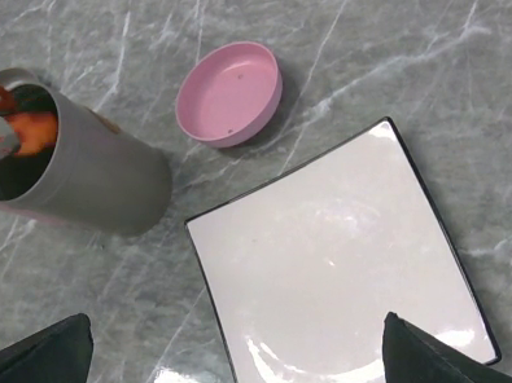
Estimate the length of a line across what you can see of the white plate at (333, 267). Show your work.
Physical size ~ 21.3 cm
Edges: (218, 318), (449, 237)
Apparent size = sqrt((449 - 218)**2 + (318 - 237)**2) = 245 px
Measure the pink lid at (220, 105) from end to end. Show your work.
Physical size ~ 11.3 cm
Edges: (189, 137), (272, 53)
Apparent size = sqrt((272 - 189)**2 + (137 - 53)**2) = 118 px
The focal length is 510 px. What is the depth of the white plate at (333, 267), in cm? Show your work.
Depth = focal length * physical size / apparent size = 510 * 21.3 / 245 = 44.3 cm
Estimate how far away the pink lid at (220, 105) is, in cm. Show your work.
Depth = focal length * physical size / apparent size = 510 * 11.3 / 118 = 48.8 cm
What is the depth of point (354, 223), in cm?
43.6
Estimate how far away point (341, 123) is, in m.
0.468
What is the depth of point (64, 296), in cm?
58.6
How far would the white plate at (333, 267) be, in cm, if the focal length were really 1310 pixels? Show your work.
Depth = focal length * physical size / apparent size = 1310 * 21.3 / 245 = 113.9 cm
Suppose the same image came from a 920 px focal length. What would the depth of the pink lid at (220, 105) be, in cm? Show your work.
Depth = focal length * physical size / apparent size = 920 * 11.3 / 118 = 88.1 cm
